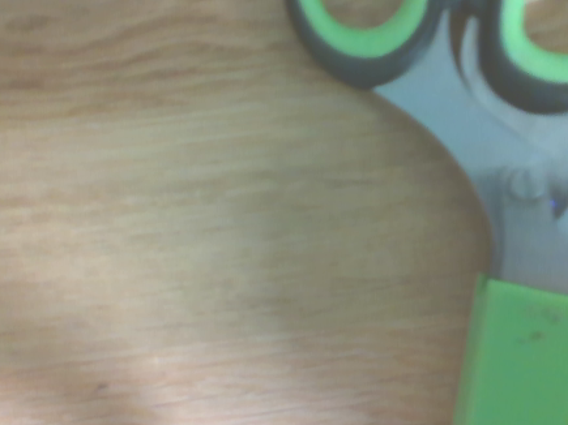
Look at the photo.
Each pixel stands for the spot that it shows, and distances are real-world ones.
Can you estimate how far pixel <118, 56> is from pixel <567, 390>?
roughly 111mm
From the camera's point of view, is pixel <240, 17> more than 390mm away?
no
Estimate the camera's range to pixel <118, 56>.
roughly 167mm
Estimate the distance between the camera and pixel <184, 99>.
roughly 167mm
